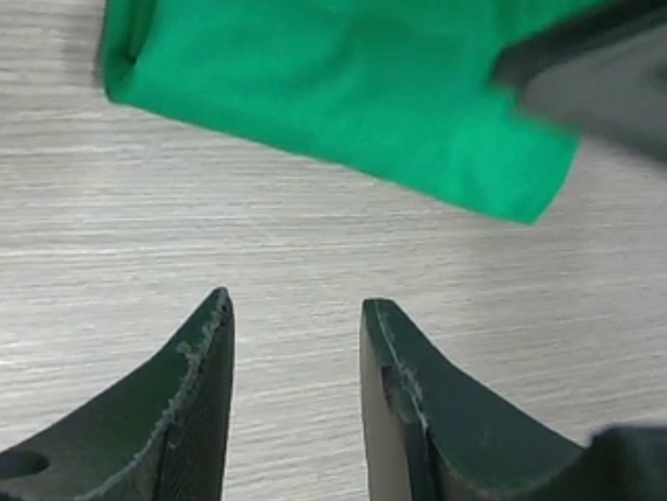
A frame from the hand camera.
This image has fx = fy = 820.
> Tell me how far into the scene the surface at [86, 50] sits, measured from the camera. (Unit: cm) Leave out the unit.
27.7
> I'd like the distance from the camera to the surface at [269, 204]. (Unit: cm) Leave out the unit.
32.6
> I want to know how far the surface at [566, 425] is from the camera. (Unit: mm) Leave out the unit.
448
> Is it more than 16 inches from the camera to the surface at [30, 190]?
no
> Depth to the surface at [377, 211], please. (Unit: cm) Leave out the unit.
35.3
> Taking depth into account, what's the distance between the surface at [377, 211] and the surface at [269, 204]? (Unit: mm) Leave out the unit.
52
